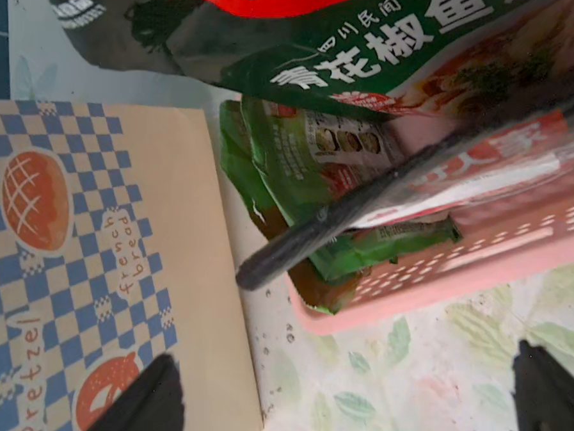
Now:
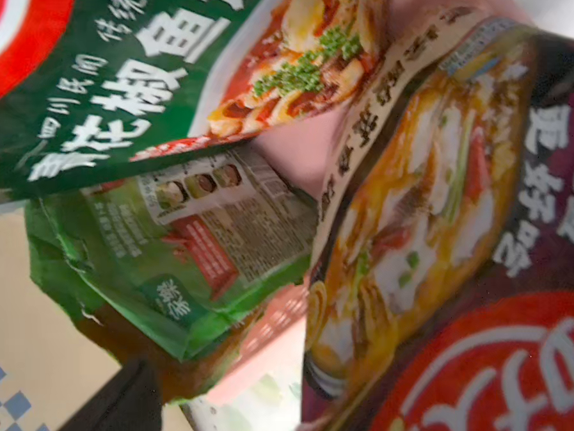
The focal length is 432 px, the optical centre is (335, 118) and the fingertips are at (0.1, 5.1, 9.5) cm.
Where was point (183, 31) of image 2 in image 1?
[460, 6]
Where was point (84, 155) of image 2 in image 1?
[314, 77]
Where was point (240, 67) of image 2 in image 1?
[464, 52]
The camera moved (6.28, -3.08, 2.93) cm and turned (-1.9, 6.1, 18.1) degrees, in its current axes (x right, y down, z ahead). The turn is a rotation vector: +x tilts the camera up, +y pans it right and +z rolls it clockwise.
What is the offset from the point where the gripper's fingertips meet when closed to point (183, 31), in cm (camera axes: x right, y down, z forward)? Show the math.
Match in image 1: (460, 6)
Lens distortion: small
With the camera's turn undone = (460, 6) rotated by (1.9, -6.1, -18.1) degrees = (371, -33)
Shift in x = 371 - 183 = 188 px
Pixels from centre = 371 - 335 = 36 px
Depth = (focal length · move right - pixels from centre · move ahead) / shift = (432 · 6.28 - 36 · 2.93) / 188 = (2712.96 - 105.48) / 188 = 2607.48 / 188 = 13.9 cm
Right of the camera ≈ -4.9 cm
Down from the camera ≈ -2.6 cm
Offset = (right, down, depth) - fingertips = (-4.9, -2.6, 13.9) - (0.1, 5.1, 9.5) = (-5.0, -7.7, 4.4) cm
Between the fingers? no
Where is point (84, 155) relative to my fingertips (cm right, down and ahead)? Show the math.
Match in image 1: (314, 77)
Lens distortion: small
With the camera's turn undone = (314, 77) rotated by (1.9, -6.1, -18.1) degrees = (254, 78)
Shift in x = 254 - 84 = 170 px
Pixels from centre = 254 - 335 = -81 px
Depth = (focal length · move right - pixels from centre · move ahead) / shift = (432 · 6.28 - (-81) · 2.93) / 170 = (2712.96 - (-237.33)) / 170 = 2950.29 / 170 = 17.4 cm
Right of the camera = (x - centre x) · depth / focal length = (84 - 335) · 17.4 / 432 = -10.1 cm
Down from the camera = (y - centre y) · depth / focal length = (155 - 118) · 17.4 / 432 = 1.5 cm
Offset = (right, down, depth) - fingertips = (-10.1, 1.5, 17.4) - (0.1, 5.1, 9.5) = (-10.2, -3.6, 7.9) cm
Between the fingers? no
